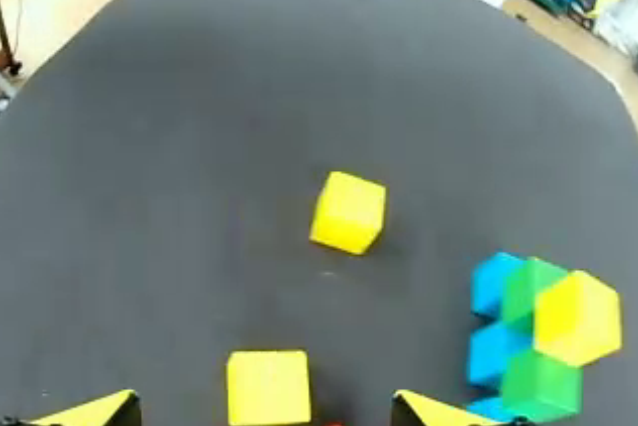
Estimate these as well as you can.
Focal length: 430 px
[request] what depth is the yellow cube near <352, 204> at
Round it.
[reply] The yellow cube near <352, 204> sits about 22 cm away.
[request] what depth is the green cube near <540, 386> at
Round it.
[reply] The green cube near <540, 386> sits about 16 cm away.
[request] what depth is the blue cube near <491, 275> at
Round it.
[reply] The blue cube near <491, 275> sits about 23 cm away.
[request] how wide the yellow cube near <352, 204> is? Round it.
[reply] Around 4 cm across.
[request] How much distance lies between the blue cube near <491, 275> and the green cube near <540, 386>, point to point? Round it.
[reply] Straight line: 9 cm.
